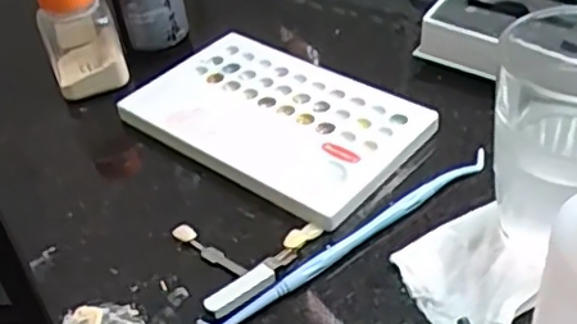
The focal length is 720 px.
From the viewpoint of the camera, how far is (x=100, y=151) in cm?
47.6

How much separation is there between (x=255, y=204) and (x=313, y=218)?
3.0cm

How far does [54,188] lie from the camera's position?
19.34 inches

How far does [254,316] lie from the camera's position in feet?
0.995

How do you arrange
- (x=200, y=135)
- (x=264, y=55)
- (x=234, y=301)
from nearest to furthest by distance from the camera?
(x=234, y=301) → (x=200, y=135) → (x=264, y=55)

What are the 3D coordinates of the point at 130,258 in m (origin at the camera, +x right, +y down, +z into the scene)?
(-0.075, 0.045, 0.342)

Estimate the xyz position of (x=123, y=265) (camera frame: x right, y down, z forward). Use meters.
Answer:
(-0.075, 0.047, 0.329)

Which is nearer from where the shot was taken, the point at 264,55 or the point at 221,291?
the point at 221,291

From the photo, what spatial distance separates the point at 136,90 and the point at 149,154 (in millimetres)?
76

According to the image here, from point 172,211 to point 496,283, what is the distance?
15.2 cm

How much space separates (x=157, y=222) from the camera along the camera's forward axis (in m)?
0.346

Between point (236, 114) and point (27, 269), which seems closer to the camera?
point (27, 269)

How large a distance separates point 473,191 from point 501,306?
0.260ft

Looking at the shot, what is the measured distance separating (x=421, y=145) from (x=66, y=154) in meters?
0.241

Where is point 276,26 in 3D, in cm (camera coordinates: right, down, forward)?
(-1.1, -12.8, 68.1)

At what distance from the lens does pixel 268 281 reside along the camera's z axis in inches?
12.27

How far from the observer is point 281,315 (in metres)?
0.304

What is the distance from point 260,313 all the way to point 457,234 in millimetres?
95

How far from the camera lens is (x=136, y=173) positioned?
49.6cm

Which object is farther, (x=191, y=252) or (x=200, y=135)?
(x=200, y=135)

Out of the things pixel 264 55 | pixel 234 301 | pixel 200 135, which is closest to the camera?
pixel 234 301

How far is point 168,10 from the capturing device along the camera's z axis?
1.478 ft

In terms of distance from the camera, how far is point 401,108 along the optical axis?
1.258ft
